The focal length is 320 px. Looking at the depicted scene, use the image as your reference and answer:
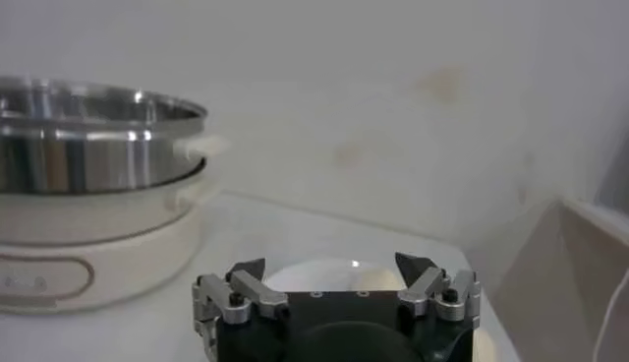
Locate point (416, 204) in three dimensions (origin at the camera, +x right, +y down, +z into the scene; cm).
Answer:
(20.6, 3.5, 67.3)

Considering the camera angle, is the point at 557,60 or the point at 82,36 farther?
the point at 82,36

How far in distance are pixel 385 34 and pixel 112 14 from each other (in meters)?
0.578

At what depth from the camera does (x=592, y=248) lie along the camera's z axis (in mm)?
560

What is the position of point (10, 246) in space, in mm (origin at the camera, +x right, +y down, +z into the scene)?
(-276, 53, 289)

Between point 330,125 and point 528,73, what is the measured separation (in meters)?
0.363

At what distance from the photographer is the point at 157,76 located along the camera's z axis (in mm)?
708

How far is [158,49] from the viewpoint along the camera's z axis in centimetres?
68.8

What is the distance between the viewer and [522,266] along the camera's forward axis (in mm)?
664

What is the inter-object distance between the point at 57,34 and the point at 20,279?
0.678 meters

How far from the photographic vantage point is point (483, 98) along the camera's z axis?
23.11 inches

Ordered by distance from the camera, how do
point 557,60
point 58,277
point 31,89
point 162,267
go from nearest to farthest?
point 58,277 < point 162,267 < point 31,89 < point 557,60

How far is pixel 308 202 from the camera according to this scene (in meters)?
0.720

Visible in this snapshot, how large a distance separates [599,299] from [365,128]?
0.516 metres

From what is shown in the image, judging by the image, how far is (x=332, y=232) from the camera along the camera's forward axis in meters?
0.644

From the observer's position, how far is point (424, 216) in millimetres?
678

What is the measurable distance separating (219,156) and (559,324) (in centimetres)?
79.3

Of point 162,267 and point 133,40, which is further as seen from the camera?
point 133,40

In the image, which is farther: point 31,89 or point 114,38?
point 114,38

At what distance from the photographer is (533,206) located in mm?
625

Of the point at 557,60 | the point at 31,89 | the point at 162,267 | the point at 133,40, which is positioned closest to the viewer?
the point at 162,267

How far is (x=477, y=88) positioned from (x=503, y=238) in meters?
0.307

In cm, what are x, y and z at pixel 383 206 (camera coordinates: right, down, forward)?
(14.2, 4.0, 68.8)
